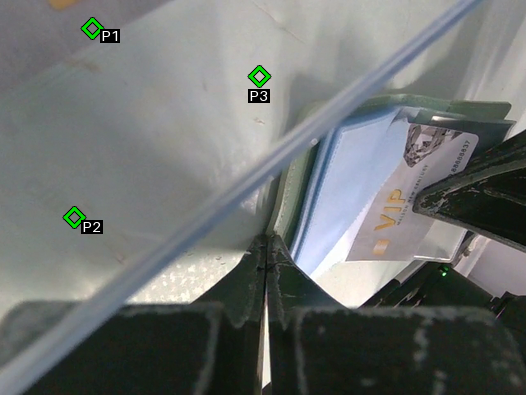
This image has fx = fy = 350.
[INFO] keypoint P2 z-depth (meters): 0.09
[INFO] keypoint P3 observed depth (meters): 0.11
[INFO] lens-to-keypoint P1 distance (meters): 0.07
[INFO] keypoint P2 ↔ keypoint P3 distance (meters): 0.06
